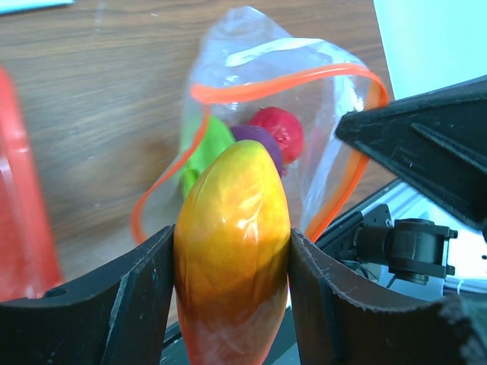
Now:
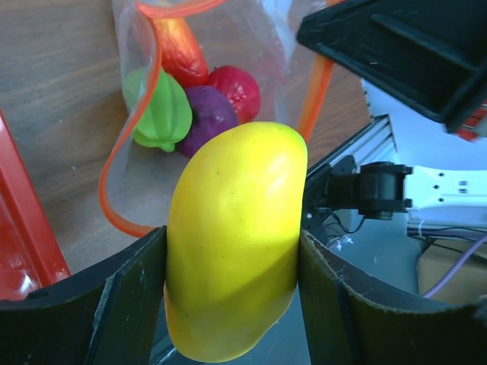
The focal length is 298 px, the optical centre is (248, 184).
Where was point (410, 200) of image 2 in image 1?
[453, 267]
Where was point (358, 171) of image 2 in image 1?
[391, 223]
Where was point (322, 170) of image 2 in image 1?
[352, 219]
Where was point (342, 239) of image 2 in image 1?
hidden
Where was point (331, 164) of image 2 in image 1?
[363, 213]
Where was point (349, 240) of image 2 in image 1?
hidden
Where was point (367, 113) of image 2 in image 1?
hidden
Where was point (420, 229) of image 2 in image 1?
[459, 289]
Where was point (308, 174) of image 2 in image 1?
[337, 222]
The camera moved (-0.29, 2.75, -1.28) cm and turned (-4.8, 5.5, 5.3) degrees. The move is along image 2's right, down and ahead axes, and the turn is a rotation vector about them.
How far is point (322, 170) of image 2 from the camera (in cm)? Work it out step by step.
Same point in image 1: (352, 219)
Lens distortion: small
Corrected for the turn = (352, 219) rotated by (4.8, -5.5, -5.3) degrees = (322, 185)
Disparity in y = 185 - 170 = 15 px
Pixels from centre = 185 - 184 = 1 px
Depth = (focal length * move down - pixels from centre * move ahead) / disparity = (298 * 2.75 - 1 * (-1.28)) / 15 = (819.5 - (-1.28)) / 15 = 820.78 / 15 = 54.7 cm
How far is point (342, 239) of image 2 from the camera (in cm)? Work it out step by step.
Same point in image 1: hidden, so can't triangulate
Depth by eye ≈ 57.5 cm
